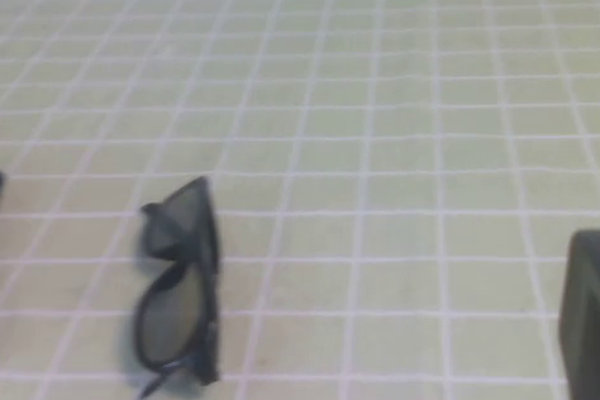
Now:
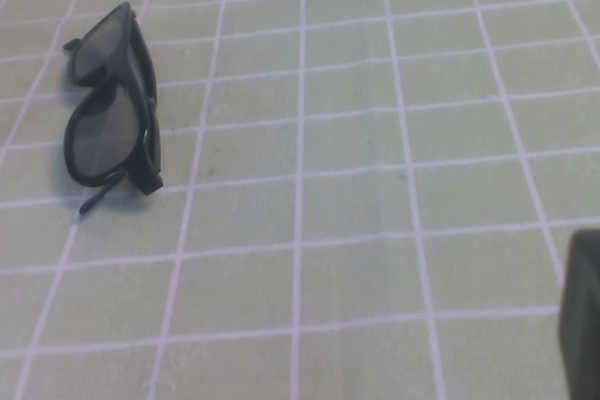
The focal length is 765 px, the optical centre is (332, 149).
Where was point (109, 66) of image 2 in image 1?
[184, 245]
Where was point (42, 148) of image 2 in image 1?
[112, 318]
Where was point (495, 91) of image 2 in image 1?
[534, 307]
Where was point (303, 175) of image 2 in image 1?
[348, 376]
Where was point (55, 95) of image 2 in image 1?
[128, 260]
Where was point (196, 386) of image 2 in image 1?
out of view
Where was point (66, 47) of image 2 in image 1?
[144, 209]
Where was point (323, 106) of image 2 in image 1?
[372, 304]
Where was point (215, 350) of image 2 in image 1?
out of view
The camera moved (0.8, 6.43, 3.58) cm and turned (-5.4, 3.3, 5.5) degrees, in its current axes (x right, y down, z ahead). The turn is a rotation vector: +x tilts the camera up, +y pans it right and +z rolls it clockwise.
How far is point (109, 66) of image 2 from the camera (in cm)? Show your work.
Match in image 1: (184, 245)
Lens distortion: small
With the camera's turn undone = (184, 245) rotated by (5.4, -3.3, -5.5) degrees = (146, 189)
Parallax in y = 189 - 66 = 123 px
Pixels from centre = 189 - 149 = 40 px
Depth = (focal length × move down - pixels from centre × move ahead) / parallax = (765 × 6.43 - 40 × 3.58) / 123 = (4918.95 - 143.2) / 123 = 4775.75 / 123 = 38.8 cm
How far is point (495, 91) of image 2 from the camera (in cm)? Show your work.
Match in image 1: (534, 307)
Lens distortion: small
With the camera's turn undone = (534, 307) rotated by (5.4, -3.3, -5.5) degrees = (496, 214)
Parallax in y = 214 - 91 = 123 px
Pixels from centre = 214 - 149 = 65 px
Depth = (focal length × move down - pixels from centre × move ahead) / parallax = (765 × 6.43 - 65 × 3.58) / 123 = (4918.95 - 232.7) / 123 = 4686.25 / 123 = 38.1 cm
